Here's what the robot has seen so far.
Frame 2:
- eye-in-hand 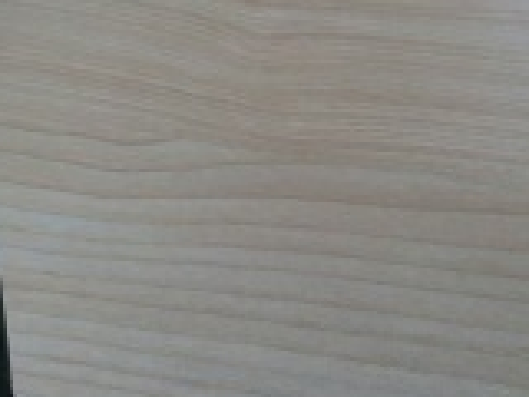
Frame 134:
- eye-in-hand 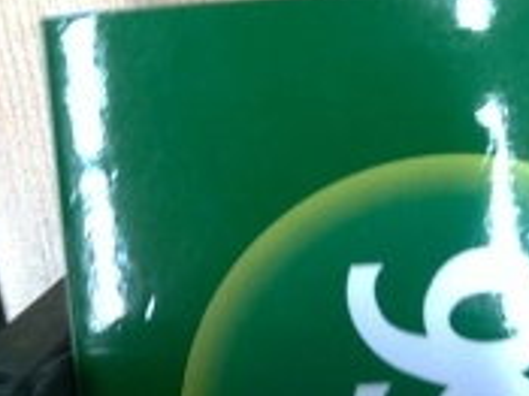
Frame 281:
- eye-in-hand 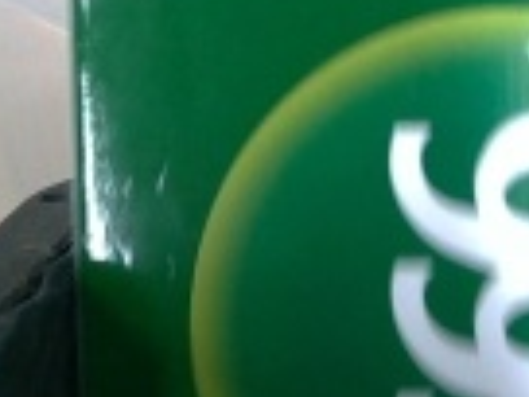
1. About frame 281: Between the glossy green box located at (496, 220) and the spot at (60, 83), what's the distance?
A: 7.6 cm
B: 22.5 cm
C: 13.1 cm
C
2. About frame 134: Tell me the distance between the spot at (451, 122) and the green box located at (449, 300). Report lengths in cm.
1.8 cm
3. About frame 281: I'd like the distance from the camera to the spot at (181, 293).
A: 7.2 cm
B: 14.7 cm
A
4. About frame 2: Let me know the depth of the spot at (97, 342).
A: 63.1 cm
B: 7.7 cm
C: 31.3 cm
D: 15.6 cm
D
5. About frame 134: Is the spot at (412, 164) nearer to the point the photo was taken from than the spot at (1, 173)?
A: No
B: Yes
B
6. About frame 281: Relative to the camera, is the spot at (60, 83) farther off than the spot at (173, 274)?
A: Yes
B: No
A
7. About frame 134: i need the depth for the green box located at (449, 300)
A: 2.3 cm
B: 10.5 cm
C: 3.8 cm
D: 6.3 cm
D
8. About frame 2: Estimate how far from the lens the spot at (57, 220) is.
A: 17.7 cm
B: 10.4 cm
A
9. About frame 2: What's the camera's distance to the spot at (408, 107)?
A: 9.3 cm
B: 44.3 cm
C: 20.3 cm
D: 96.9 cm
C
